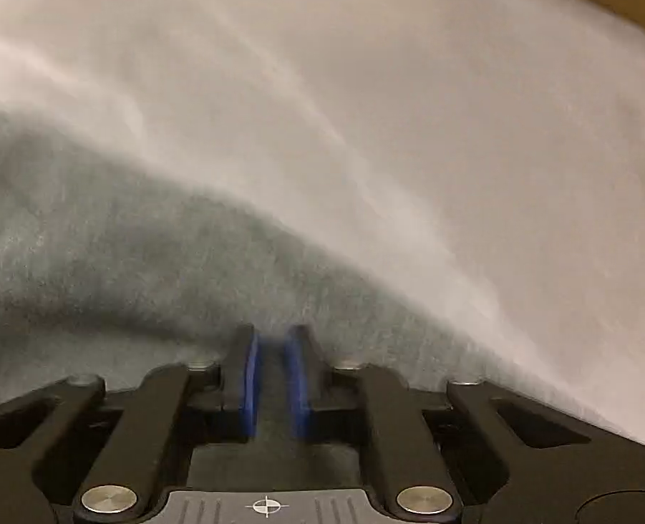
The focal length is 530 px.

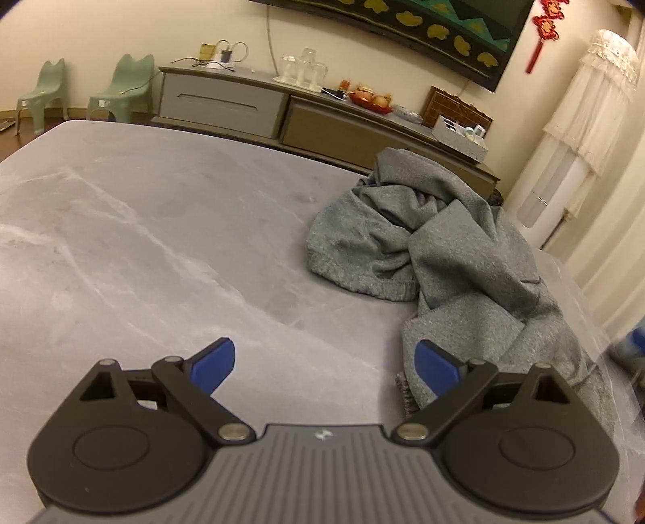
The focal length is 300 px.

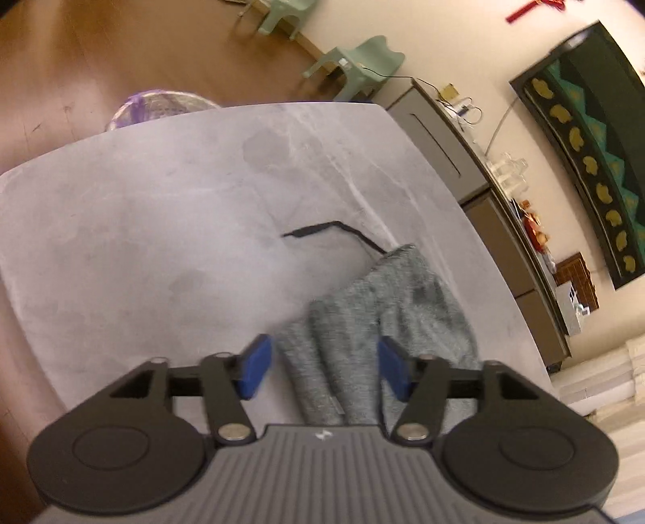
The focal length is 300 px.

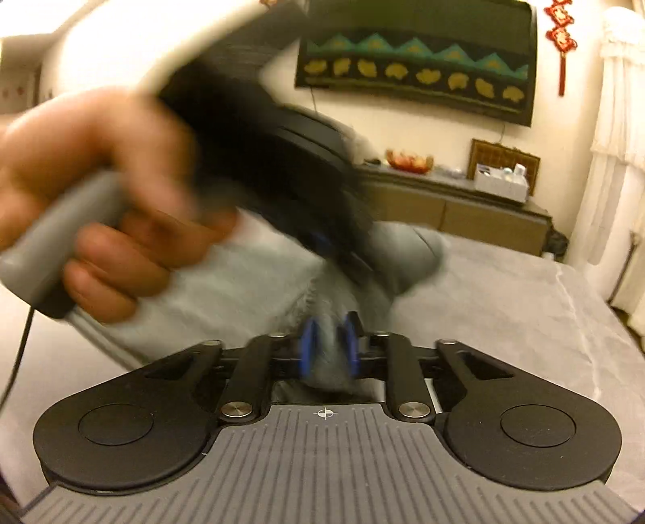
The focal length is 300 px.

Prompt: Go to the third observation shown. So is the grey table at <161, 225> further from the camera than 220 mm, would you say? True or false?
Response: false

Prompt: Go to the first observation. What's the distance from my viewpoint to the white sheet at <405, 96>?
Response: 309 mm

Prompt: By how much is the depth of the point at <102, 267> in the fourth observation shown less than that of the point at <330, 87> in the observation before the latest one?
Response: 1529 mm

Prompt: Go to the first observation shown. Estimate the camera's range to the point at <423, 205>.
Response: 251 mm

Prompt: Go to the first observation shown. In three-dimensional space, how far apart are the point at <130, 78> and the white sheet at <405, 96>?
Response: 165 mm

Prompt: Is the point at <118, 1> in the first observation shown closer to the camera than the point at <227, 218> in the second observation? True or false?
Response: false

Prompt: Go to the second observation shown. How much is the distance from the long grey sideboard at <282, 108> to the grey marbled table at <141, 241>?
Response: 1173 mm

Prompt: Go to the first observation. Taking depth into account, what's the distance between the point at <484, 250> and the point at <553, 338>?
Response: 52 mm

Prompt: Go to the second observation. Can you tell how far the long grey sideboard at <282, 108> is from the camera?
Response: 1184 mm

